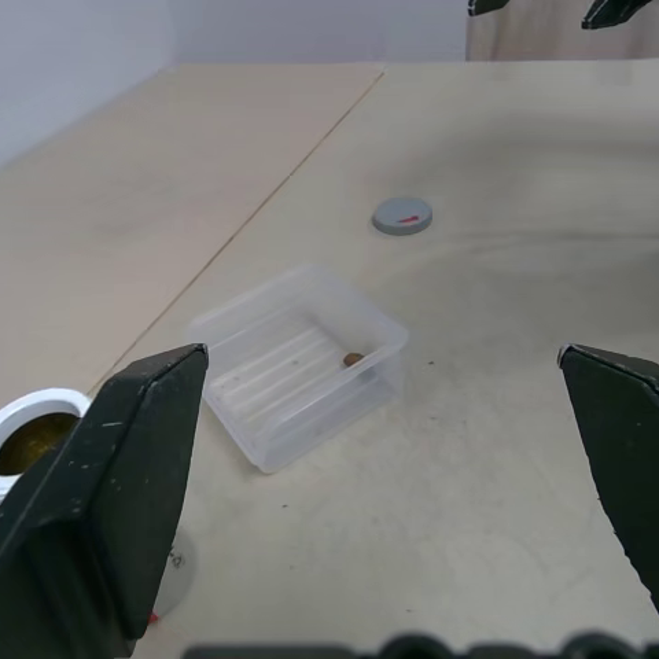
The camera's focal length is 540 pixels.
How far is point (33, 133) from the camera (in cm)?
65.0
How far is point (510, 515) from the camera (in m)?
0.230
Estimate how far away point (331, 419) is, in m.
0.281
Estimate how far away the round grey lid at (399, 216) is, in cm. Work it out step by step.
Actual span: about 4.5 cm
Endpoints: (372, 216), (431, 216)
Span in the image = 431 - 372 = 59 px
Distance = focal length * actual span / span in the image = 540 * 4.5 / 59 = 41.2 cm
